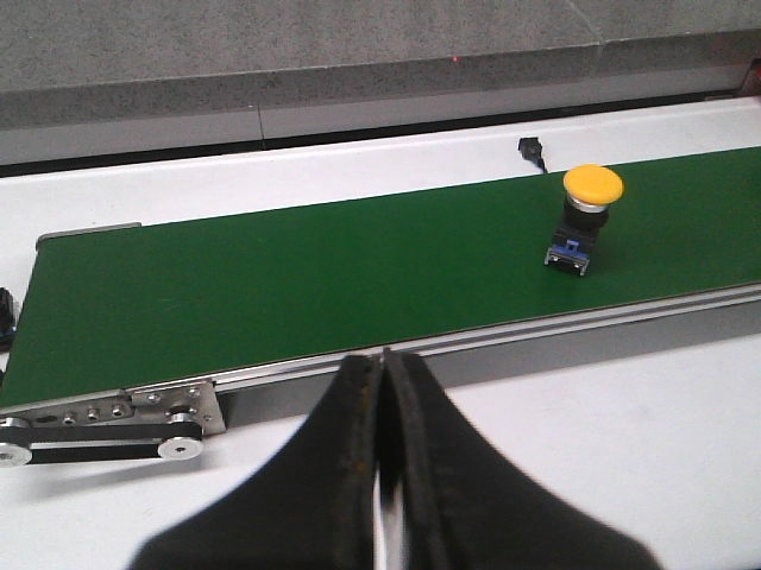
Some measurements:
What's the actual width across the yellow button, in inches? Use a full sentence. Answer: The real width of the yellow button is roughly 1.5 inches.
